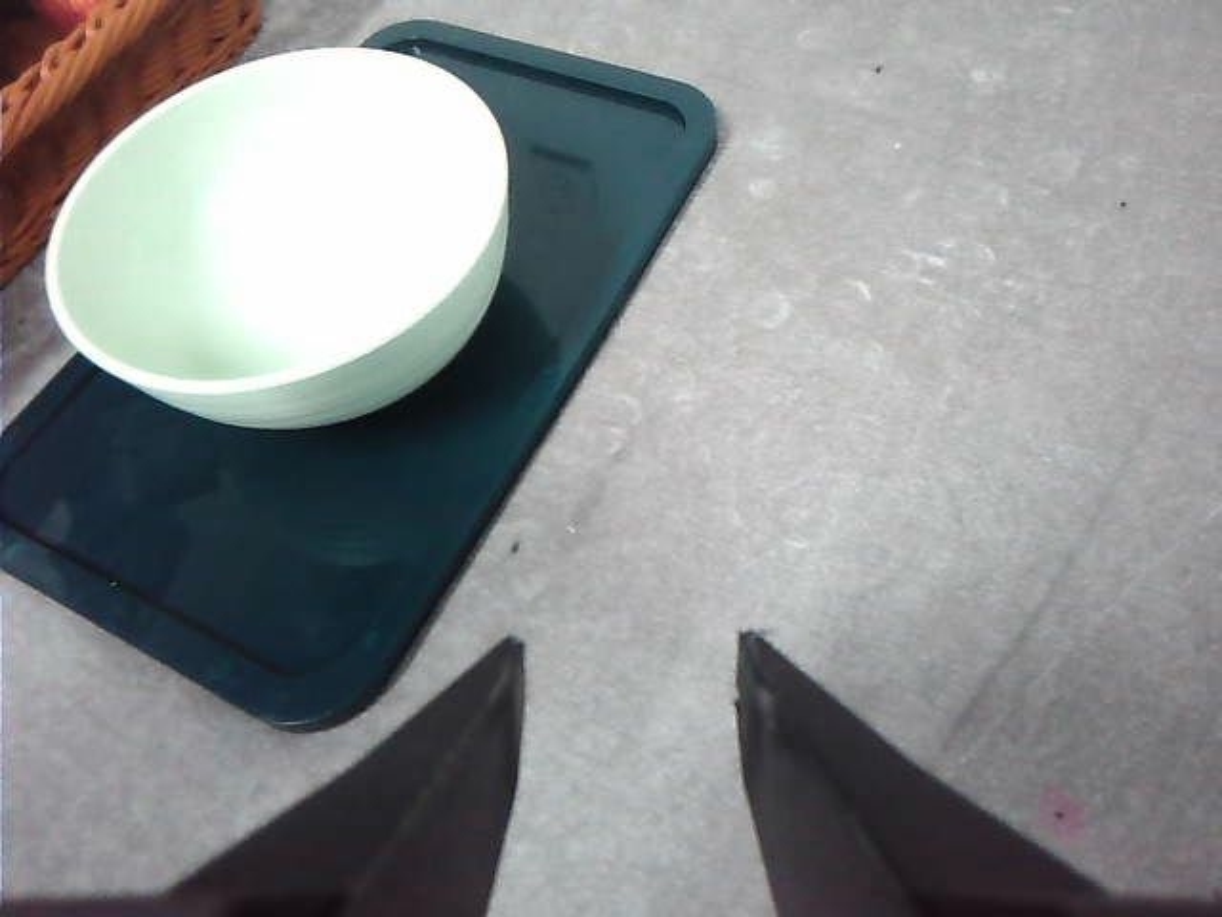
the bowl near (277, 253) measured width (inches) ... 5.0
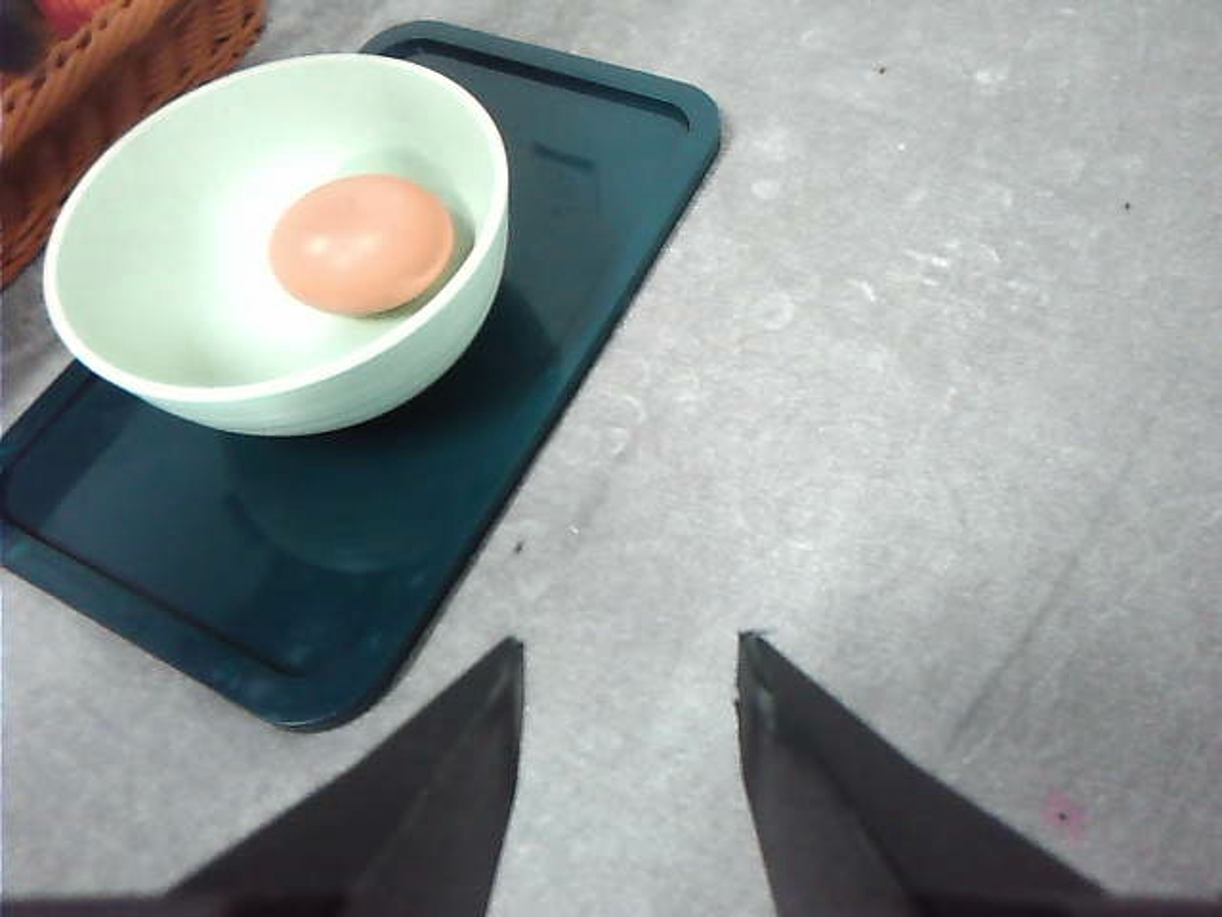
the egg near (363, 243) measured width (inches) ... 2.2
